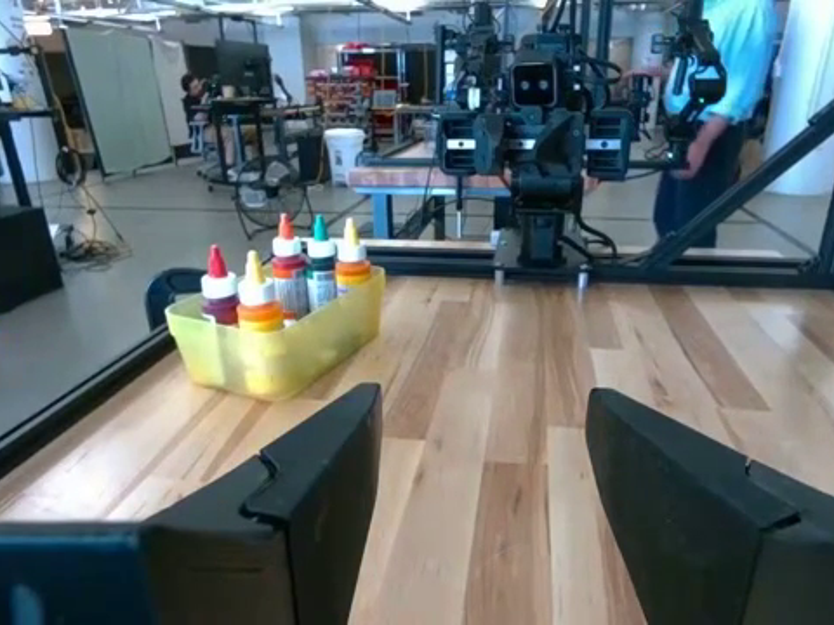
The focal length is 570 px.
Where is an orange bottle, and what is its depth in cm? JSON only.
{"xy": [353, 266], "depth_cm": 54.9}
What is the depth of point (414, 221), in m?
2.598
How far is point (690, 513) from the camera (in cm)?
7.2
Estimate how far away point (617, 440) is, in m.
0.092
